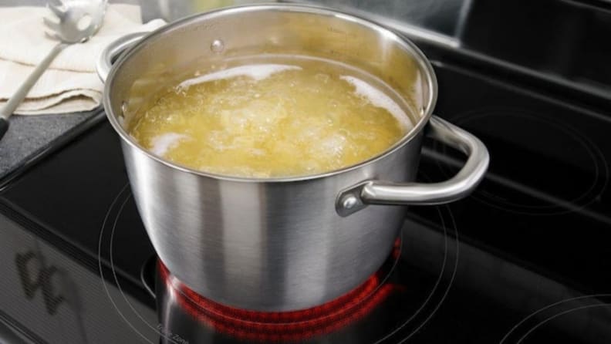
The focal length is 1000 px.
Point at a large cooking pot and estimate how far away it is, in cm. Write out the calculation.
Location: (280, 211)
Edges: (107, 112), (468, 193)
Size in the image = √((468 - 107)² + (193 - 112)²) = 370 px
Physical size ≈ 26.4 cm
Distance from the camera = focal length × physical size / size in the image = 1000 × 26.4 / 370 = 71.4 cm
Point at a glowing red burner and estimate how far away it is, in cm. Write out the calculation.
Location: (281, 319)
Edges: (191, 315), (393, 289)
Size in the image = √((393 - 191)² + (315 - 289)²) = 204 px
Physical size ≈ 15.7 cm
Distance from the camera = focal length × physical size / size in the image = 1000 × 15.7 / 204 = 77.0 cm
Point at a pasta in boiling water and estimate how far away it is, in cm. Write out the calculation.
Location: (271, 120)
Edges: (128, 127), (406, 116)
Size in the image = √((406 - 128)² + (127 - 116)²) = 278 px
Physical size ≈ 23.3 cm
Distance from the camera = focal length × physical size / size in the image = 1000 × 23.3 / 278 = 83.8 cm
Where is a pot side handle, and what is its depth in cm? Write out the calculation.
Location: (423, 190)
Edges: (339, 213), (487, 150)
Size in the image = √((487 - 339)² + (213 - 150)²) = 161 px
Physical size ≈ 10.8 cm
Distance from the camera = focal length × physical size / size in the image = 1000 × 10.8 / 161 = 67.1 cm
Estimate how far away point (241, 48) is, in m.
0.89
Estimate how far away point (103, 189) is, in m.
0.89
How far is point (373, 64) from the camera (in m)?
0.86
